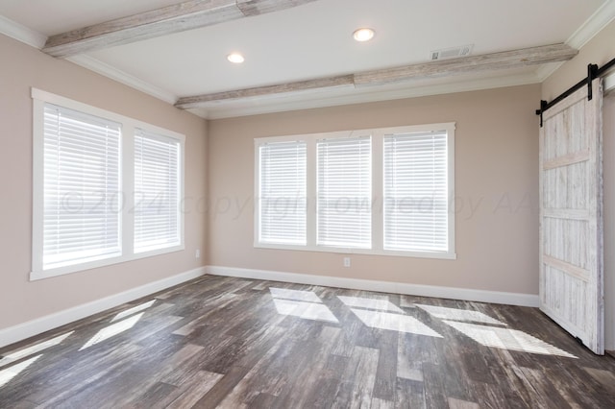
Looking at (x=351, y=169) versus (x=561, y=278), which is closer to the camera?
(x=561, y=278)

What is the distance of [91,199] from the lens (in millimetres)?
3391

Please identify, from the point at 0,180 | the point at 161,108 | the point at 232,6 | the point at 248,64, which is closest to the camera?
the point at 232,6

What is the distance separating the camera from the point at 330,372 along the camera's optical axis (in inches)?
88.3

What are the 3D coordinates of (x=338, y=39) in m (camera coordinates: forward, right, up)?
(2.86, 0.31, 1.62)

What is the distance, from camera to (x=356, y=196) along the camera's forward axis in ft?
14.4

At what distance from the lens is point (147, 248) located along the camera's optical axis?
4113mm

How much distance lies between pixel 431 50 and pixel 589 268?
8.27 feet

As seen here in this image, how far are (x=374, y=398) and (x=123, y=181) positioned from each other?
3.71m

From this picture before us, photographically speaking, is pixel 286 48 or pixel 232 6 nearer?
pixel 232 6

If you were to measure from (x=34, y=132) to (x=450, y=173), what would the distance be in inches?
186

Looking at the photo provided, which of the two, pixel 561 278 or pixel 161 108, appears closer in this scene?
pixel 561 278

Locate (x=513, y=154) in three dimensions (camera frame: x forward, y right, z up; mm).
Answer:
(3701, 2620, 641)

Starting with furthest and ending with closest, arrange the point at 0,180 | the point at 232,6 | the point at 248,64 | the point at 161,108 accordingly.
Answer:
the point at 161,108, the point at 248,64, the point at 0,180, the point at 232,6

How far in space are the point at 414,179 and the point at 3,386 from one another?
4493 mm

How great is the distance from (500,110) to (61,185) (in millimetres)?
5230

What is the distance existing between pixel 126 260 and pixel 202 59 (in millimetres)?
2688

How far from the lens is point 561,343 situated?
2.69 metres

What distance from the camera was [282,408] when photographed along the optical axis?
1.84 metres

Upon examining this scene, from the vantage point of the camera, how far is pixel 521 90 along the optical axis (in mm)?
3668

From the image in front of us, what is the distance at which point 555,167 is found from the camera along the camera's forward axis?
10.3ft

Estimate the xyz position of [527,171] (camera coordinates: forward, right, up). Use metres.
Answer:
(3.66, 2.76, 0.42)

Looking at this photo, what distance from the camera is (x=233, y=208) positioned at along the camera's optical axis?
16.7 ft
